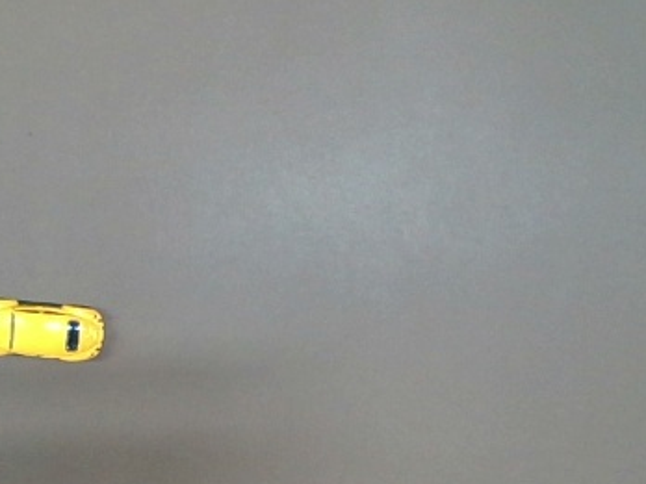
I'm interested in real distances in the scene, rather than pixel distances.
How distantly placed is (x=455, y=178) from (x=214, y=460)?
0.316m

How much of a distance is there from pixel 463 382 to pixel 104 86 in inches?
15.56

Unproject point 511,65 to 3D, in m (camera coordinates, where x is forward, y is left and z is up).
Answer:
(0.636, -0.156, 0.147)

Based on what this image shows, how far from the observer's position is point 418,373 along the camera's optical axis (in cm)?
62.1

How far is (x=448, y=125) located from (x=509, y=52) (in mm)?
79

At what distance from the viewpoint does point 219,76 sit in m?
0.609

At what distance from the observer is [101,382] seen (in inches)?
23.26

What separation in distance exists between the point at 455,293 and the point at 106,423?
318mm

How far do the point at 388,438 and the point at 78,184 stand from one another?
34.2 cm

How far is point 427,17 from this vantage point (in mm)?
630

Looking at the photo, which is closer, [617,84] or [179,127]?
[179,127]

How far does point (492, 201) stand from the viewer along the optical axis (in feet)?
2.072

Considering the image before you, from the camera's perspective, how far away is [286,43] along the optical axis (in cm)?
61.6

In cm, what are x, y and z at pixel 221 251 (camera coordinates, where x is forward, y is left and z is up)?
(60.5, 8.6, -0.8)

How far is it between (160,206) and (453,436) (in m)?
0.319

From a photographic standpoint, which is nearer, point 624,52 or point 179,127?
point 179,127

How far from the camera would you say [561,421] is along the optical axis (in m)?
0.633

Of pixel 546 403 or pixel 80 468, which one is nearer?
pixel 80 468

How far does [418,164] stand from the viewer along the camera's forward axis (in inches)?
24.63

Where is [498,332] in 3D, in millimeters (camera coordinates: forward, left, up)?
(629, -148, -78)

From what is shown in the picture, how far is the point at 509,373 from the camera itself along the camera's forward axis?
0.629 metres
